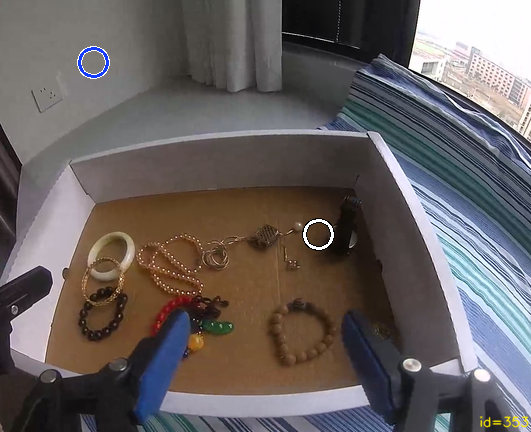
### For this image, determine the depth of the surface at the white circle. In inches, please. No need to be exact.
About 13 in

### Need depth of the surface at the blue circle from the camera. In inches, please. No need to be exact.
About 22 in

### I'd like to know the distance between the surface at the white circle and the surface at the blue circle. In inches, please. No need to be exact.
About 32 in

